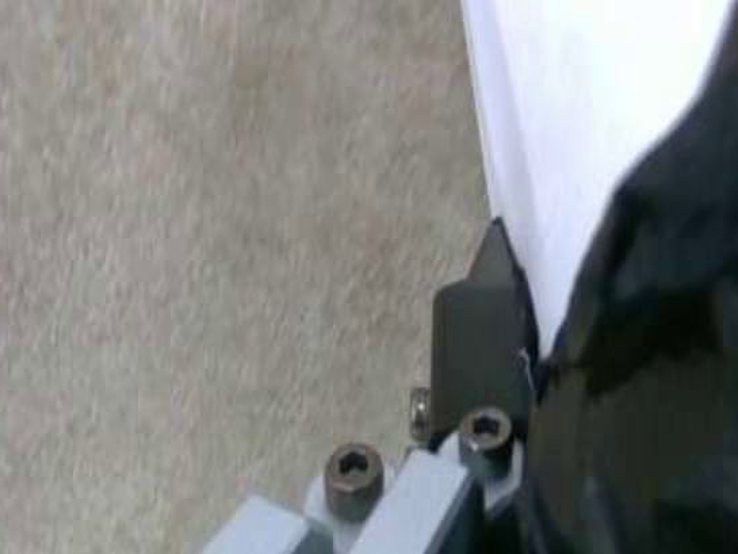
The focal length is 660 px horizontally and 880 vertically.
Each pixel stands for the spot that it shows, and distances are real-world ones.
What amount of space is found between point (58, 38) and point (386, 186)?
0.479 feet

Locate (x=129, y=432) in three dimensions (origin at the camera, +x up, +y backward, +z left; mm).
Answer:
(-48, -286, 97)

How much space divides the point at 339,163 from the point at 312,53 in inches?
1.61

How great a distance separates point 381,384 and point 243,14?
14.3cm

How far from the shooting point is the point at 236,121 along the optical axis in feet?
1.006

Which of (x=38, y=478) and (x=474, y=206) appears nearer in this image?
(x=38, y=478)

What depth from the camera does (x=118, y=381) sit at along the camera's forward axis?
28.6cm

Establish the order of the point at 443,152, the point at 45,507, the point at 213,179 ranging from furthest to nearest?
the point at 443,152
the point at 213,179
the point at 45,507

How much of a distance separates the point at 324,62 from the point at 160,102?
0.074m

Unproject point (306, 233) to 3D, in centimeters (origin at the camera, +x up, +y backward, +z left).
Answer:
(1.5, -31.2, 2.8)

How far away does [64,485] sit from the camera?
278mm

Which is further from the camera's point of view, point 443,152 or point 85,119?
point 443,152

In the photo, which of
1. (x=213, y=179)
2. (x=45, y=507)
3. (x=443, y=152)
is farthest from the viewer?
(x=443, y=152)

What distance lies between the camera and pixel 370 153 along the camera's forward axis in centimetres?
32.4

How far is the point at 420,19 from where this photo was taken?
1.102 feet

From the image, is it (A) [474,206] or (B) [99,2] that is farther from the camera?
(A) [474,206]

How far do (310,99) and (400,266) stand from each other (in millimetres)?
73

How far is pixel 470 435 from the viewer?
10.2 cm

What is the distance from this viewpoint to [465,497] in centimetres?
8.4

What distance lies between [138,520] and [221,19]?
0.166m

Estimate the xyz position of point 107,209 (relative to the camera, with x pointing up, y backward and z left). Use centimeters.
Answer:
(2.1, -29.0, 10.7)

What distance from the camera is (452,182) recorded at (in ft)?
1.100

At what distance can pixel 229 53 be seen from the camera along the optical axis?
0.308 metres
